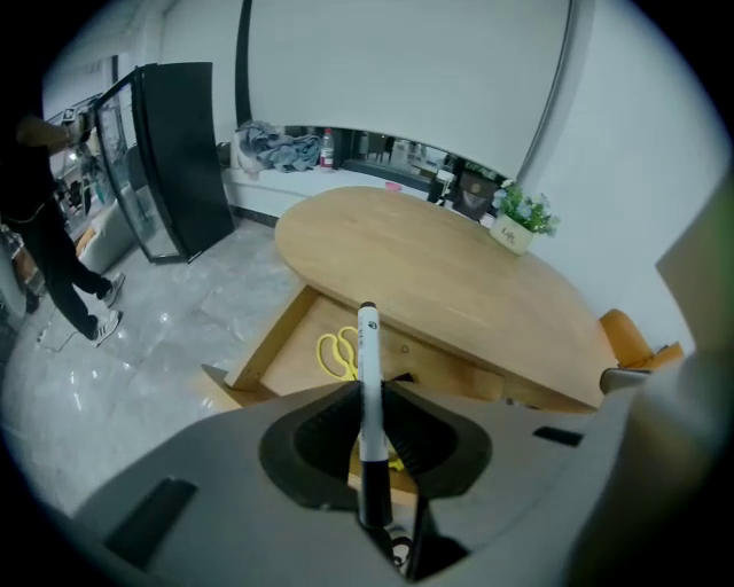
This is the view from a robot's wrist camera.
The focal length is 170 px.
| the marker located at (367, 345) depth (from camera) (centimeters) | 11.9 |
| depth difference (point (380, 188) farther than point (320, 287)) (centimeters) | 31.2 |
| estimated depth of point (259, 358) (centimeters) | 21.1 |
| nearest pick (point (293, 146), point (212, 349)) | point (212, 349) |
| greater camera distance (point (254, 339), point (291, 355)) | point (291, 355) |
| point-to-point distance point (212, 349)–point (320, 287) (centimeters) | 66.0 |
